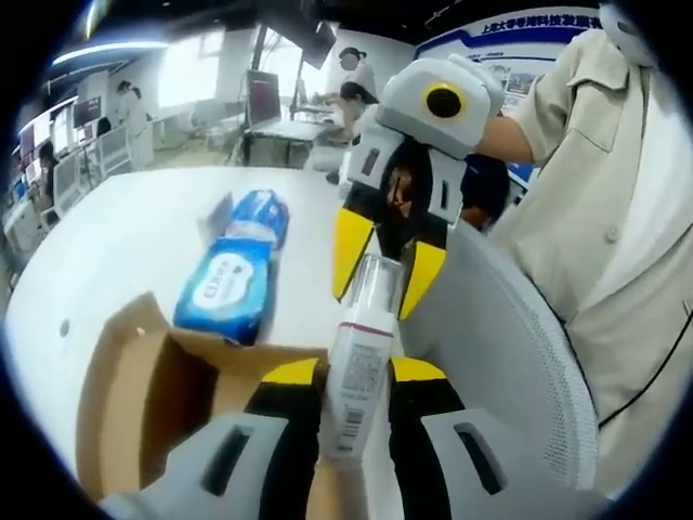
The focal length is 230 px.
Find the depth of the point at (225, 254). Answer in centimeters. It's about 31.2 cm away.
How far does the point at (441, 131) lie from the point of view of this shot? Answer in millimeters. 132 mm or so.
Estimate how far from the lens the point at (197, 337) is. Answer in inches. The depth is 6.1 in.
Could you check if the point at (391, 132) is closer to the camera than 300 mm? Yes
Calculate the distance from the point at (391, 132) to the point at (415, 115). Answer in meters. That's roughly 0.025 m.
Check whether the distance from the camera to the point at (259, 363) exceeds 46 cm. No
